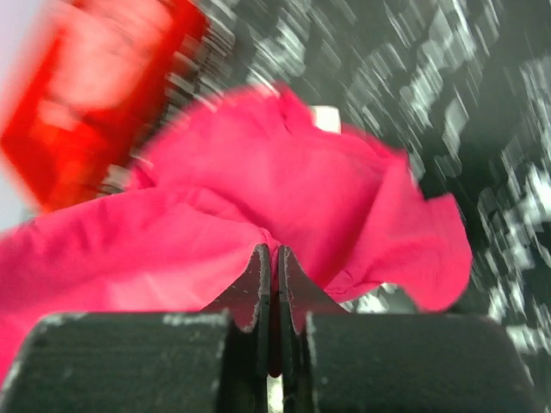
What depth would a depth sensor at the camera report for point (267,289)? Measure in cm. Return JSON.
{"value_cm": 9.6}
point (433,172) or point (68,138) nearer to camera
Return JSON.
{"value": "point (433,172)"}
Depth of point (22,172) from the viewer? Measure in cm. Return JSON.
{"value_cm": 60.8}
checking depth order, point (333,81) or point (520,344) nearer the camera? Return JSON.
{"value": "point (520,344)"}
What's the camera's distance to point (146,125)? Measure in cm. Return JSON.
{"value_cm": 56.4}
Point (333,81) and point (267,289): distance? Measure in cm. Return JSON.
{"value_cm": 39.0}
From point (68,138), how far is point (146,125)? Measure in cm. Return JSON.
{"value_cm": 12.2}
